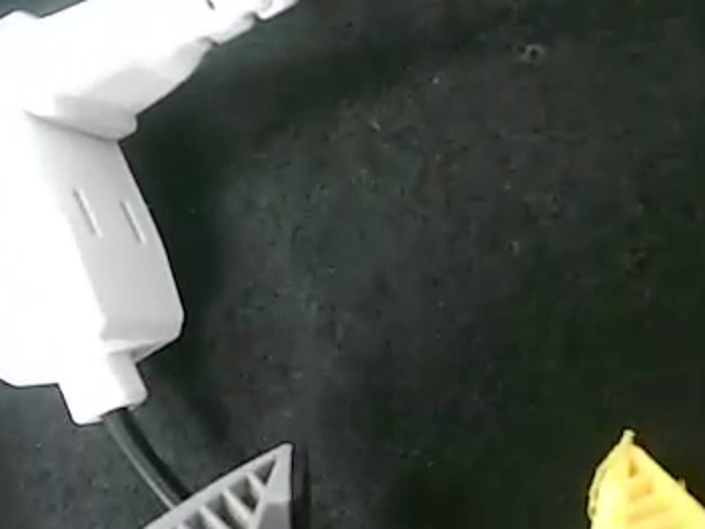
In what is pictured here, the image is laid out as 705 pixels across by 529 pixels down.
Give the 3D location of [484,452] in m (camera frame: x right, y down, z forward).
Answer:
(0.019, 0.027, 0.131)

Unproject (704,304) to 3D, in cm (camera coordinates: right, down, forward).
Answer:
(4.9, 0.6, 12.6)

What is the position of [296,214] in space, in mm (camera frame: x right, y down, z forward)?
(-9, -8, 141)

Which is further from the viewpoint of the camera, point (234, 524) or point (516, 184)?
point (516, 184)

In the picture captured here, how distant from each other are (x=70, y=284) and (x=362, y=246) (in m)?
0.043

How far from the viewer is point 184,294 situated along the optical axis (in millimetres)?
144

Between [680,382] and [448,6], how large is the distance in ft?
0.210

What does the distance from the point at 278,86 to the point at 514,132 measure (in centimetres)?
3.7

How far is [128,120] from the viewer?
135 millimetres

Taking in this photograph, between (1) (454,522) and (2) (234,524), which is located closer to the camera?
(2) (234,524)

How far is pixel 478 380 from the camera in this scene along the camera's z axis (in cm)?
13.2

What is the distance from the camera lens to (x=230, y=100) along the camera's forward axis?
14.5 cm

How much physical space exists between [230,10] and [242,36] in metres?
0.021

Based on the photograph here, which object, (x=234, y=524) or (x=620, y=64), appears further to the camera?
(x=620, y=64)

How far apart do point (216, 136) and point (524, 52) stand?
49 millimetres

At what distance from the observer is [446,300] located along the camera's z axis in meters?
0.134

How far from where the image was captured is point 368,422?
0.135m

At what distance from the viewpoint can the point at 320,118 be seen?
141 mm

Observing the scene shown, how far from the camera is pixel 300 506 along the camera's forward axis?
0.374 ft

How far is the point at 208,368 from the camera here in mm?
142

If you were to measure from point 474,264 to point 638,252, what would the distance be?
0.90 inches
